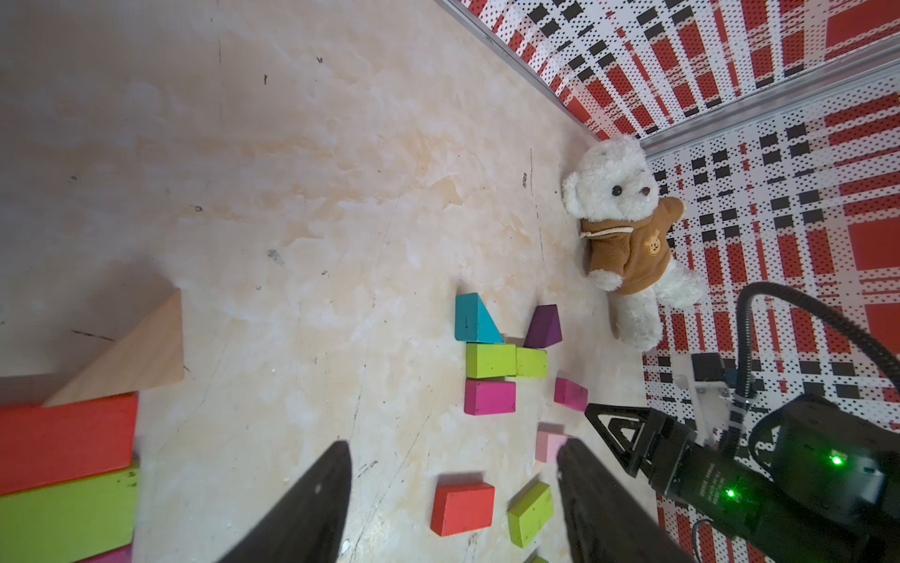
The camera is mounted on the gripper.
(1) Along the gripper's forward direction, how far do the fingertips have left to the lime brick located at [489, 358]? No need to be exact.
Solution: Depth-wise, along the approach, the lime brick located at [489, 358] lies in front of the fingers by 7 inches.
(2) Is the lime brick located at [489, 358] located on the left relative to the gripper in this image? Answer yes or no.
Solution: No.
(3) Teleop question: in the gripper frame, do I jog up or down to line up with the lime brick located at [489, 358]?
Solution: To aim directly at the lime brick located at [489, 358], the end effector must shift, in its own frame, down.
